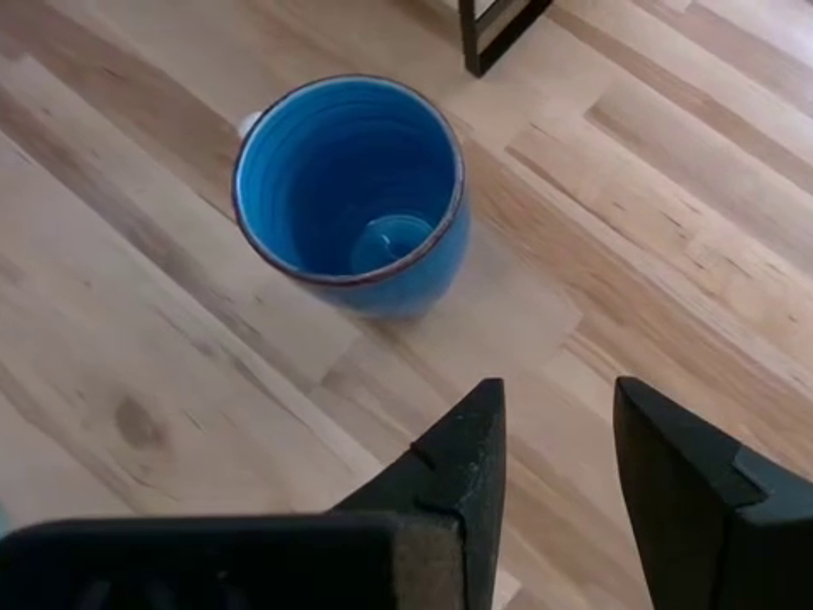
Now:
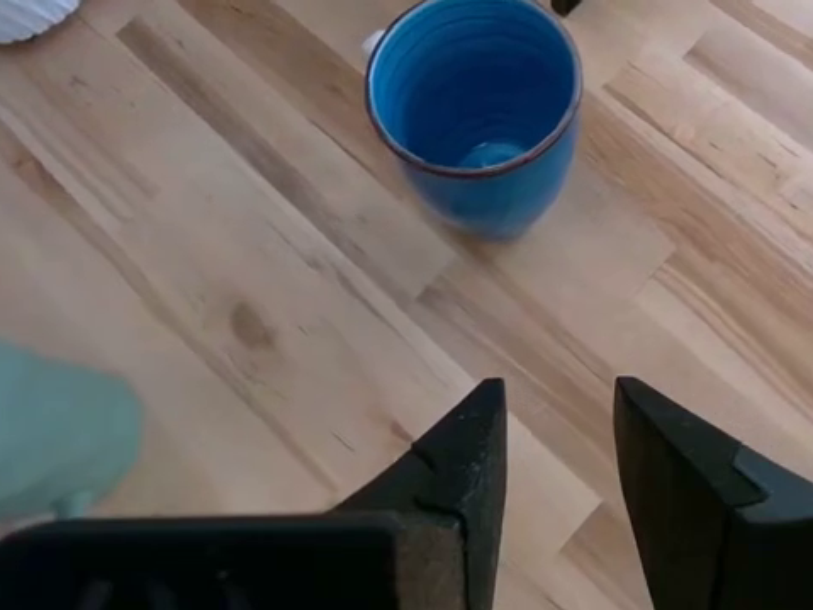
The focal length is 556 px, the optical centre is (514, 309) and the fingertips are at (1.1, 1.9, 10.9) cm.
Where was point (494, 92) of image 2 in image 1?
[382, 169]
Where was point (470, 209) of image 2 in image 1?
[368, 302]
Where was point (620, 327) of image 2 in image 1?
[532, 399]
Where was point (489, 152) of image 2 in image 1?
[384, 230]
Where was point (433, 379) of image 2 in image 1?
[339, 467]
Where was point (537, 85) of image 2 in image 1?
[419, 166]
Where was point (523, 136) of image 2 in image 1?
[417, 206]
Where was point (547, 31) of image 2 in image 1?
[424, 115]
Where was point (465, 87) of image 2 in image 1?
[351, 166]
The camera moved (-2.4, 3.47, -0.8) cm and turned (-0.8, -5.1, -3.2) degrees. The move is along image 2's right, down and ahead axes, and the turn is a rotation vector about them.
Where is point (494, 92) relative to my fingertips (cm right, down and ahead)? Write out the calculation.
Same point in image 1: (382, 169)
Lens distortion: small
With the camera's turn undone = (382, 169) rotated by (0.8, 5.1, 3.2) degrees = (441, 157)
Parallax in y = 157 - 92 = 65 px
Pixels from centre = 157 - 309 = -152 px
Depth = (focal length * move down - pixels from centre * move ahead) / parallax = (556 * 3.47 - (-152) * (-0.8)) / 65 = (1929.32 - 121.6) / 65 = 1807.72 / 65 = 27.8 cm
Right of the camera = (x - centre x) * depth / focal length = (494 - 514) * 27.8 / 556 = -1.0 cm
Down from the camera = (y - centre y) * depth / focal length = (92 - 309) * 27.8 / 556 = -10.9 cm
Offset = (right, down, depth) - fingertips = (-1.0, -10.9, 27.8) - (1.1, 1.9, 10.9) = (-2.1, -12.8, 16.9) cm
Between the fingers? no
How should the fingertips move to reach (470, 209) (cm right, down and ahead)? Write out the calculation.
Same point in image 1: (368, 302)
Lens distortion: small
With the camera's turn undone = (368, 302) rotated by (0.8, 5.1, 3.2) degrees = (421, 288)
Parallax in y = 288 - 209 = 79 px
Pixels from centre = 288 - 309 = -21 px
Depth = (focal length * move down - pixels from centre * move ahead) / parallax = (556 * 3.47 - (-21) * (-0.8)) / 79 = (1929.32 - 16.8) / 79 = 1912.52 / 79 = 24.2 cm
Right of the camera = (x - centre x) * depth / focal length = (470 - 514) * 24.2 / 556 = -1.9 cm
Down from the camera = (y - centre y) * depth / focal length = (209 - 309) * 24.2 / 556 = -4.4 cm
Offset = (right, down, depth) - fingertips = (-1.9, -4.4, 24.2) - (1.1, 1.9, 10.9) = (-3.0, -6.3, 13.3) cm
Between the fingers? no
